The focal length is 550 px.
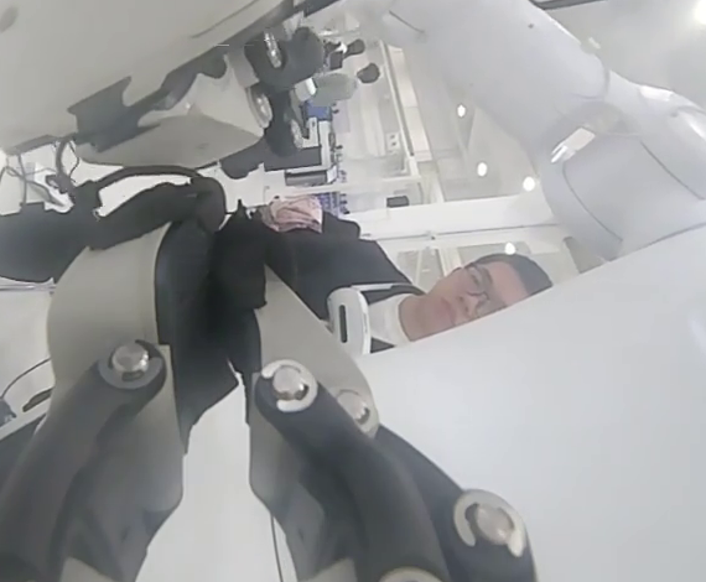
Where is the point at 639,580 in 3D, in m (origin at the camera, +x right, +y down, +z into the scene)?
(0.131, 0.139, 0.328)

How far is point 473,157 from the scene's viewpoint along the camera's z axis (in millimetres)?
5740

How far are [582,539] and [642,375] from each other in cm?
9.4

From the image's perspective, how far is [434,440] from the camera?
14.89 inches

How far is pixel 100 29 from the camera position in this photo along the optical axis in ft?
0.234

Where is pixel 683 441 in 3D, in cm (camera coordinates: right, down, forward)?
(15.8, 7.3, 33.8)

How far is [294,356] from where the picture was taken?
0.102m

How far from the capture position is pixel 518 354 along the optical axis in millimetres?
397

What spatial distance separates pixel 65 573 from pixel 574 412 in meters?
0.337

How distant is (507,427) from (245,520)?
0.545 feet

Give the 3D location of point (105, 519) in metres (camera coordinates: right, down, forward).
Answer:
(-0.036, 0.033, 0.076)

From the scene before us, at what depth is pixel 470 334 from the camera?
43.0cm

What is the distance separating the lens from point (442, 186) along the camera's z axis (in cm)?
583.2

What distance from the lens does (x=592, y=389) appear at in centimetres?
36.5

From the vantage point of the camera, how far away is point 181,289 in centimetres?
11.2

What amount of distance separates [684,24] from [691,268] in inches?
202.51

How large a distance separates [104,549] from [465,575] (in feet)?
0.157
